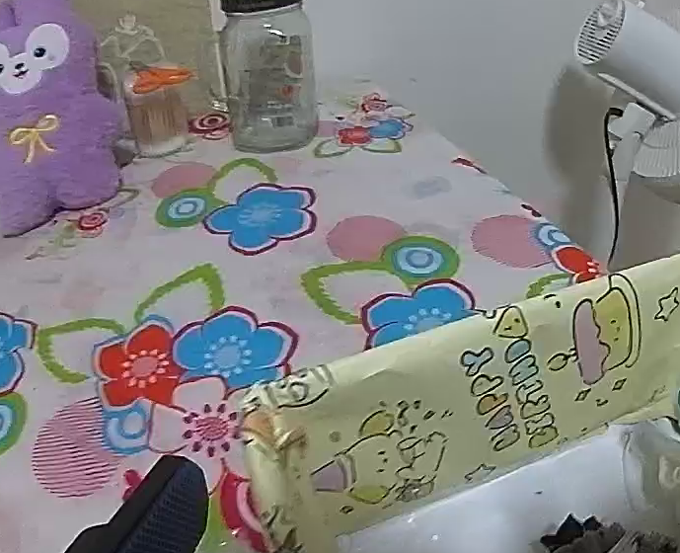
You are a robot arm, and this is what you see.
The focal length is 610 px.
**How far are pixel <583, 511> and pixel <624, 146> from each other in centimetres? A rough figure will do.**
about 57 cm

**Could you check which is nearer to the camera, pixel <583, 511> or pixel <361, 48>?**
pixel <583, 511>

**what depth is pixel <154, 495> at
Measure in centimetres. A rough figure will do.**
about 10 cm

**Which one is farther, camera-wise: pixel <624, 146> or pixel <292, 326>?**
pixel <624, 146>

